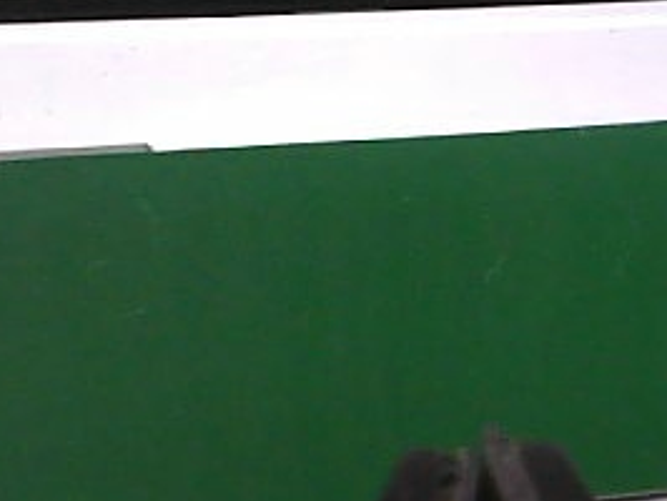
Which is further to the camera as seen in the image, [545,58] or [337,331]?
[545,58]

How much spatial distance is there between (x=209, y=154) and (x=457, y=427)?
0.135 m

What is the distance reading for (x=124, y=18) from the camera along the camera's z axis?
0.588 metres

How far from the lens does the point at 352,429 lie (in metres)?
0.328

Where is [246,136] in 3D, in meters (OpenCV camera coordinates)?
(-0.036, -0.048, 0.525)

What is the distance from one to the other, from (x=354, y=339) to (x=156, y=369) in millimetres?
55

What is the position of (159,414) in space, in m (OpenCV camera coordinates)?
(-0.046, 0.043, 0.333)

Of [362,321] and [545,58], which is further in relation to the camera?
[545,58]

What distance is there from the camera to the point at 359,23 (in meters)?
0.583

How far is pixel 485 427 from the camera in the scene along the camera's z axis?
1.069ft

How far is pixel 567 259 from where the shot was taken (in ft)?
1.215

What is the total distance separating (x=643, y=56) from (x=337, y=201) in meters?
0.236

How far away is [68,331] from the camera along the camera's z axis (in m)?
0.355

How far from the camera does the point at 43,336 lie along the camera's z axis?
13.93 inches

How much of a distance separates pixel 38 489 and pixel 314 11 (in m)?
0.334

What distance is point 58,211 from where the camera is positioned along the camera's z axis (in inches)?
15.35

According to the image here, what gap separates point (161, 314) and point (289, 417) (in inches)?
2.10

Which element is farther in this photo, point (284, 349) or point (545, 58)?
point (545, 58)

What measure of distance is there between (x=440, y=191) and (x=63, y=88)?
220mm

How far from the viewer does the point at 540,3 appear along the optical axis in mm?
595

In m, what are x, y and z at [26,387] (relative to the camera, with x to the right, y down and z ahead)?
(-0.081, 0.037, 0.342)
